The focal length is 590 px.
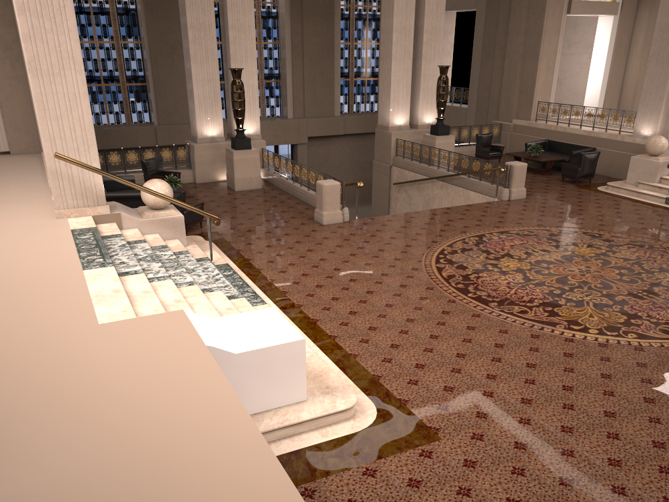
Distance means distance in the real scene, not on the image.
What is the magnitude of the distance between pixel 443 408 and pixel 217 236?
6691 millimetres

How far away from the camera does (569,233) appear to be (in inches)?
452

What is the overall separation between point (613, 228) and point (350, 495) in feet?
30.7

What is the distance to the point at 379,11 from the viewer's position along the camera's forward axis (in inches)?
981

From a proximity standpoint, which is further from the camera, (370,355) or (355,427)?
(370,355)

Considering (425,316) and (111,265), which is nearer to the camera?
(111,265)

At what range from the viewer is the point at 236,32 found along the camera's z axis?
15440mm

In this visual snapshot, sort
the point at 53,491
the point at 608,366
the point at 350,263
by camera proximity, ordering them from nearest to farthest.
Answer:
the point at 53,491 → the point at 608,366 → the point at 350,263

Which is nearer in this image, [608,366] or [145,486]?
[145,486]

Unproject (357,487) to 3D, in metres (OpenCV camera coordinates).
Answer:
(0.19, 1.92, 4.59)

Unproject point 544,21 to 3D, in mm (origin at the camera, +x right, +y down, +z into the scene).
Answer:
(6364, -6879, 18688)

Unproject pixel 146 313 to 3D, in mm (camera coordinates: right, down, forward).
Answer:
(-1884, 627, 5848)

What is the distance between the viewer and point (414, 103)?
1864 centimetres

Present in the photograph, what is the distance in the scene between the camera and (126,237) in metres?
8.76

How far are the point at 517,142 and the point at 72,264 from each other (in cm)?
1614

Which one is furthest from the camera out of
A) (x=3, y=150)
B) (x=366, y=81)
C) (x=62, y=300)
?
(x=366, y=81)

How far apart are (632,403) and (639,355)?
45.8 inches

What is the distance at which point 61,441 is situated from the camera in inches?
143

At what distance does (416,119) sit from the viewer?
1863 centimetres

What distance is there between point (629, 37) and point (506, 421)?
2014 centimetres

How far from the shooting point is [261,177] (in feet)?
53.6

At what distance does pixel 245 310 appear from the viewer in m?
7.22

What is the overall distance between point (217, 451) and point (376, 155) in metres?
16.0
